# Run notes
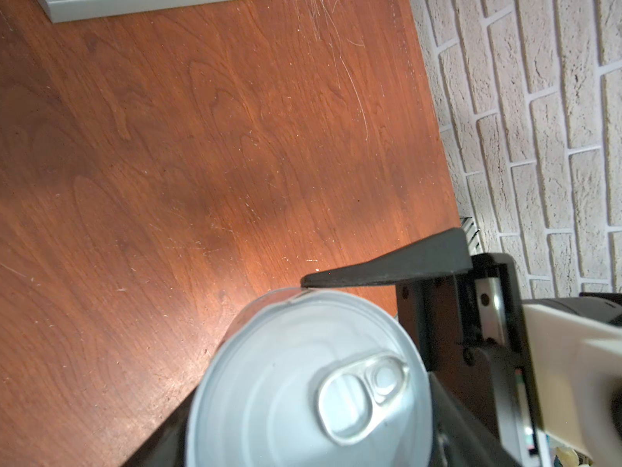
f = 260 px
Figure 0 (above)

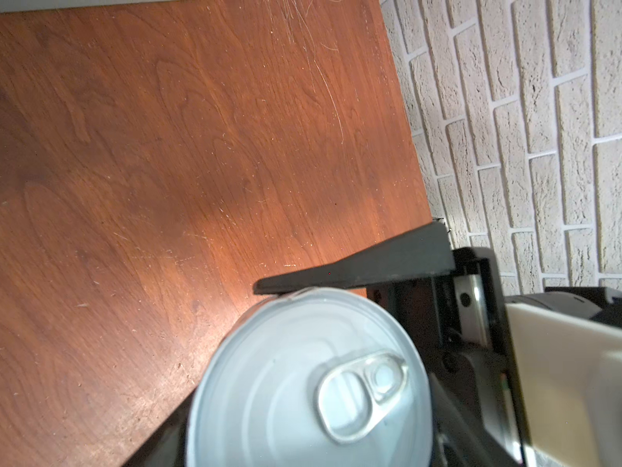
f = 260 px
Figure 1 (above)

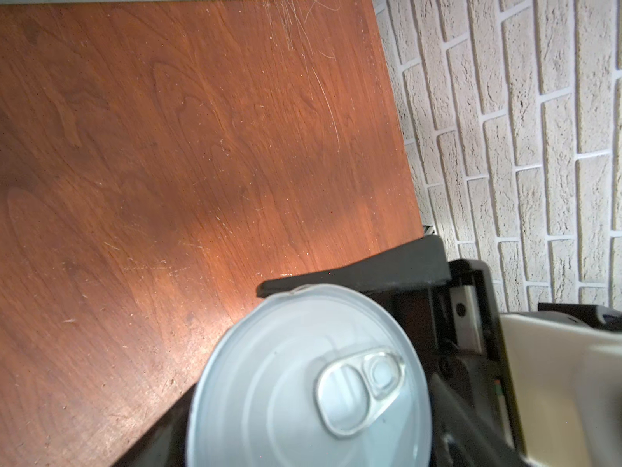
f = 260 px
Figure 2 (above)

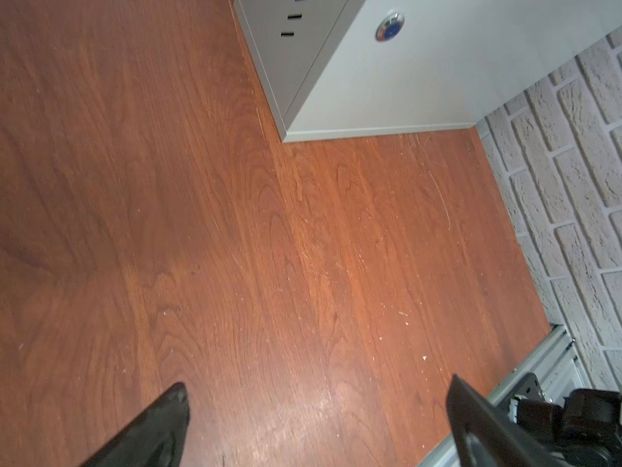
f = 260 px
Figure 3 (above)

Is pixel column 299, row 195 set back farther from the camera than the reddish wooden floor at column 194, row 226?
yes

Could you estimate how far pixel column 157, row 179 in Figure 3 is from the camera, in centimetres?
28.6

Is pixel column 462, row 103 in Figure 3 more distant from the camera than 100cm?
no

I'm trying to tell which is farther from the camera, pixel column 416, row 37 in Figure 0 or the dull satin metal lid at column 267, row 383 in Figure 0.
pixel column 416, row 37 in Figure 0

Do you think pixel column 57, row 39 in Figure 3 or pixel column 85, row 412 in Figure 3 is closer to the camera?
pixel column 85, row 412 in Figure 3

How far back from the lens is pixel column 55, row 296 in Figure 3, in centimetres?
22.4

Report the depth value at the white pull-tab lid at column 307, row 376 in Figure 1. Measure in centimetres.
7.5

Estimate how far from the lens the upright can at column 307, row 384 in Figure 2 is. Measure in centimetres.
7.6

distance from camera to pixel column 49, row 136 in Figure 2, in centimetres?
18.8

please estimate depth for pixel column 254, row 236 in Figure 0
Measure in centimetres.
29.5

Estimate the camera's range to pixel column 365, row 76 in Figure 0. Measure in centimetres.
42.6

